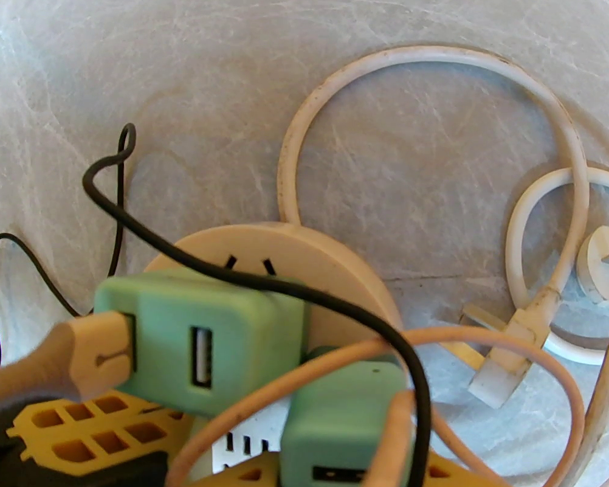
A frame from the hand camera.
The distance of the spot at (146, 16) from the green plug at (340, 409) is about 20 cm.
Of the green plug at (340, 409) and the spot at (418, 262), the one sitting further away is the spot at (418, 262).
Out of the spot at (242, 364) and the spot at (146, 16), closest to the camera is the spot at (242, 364).
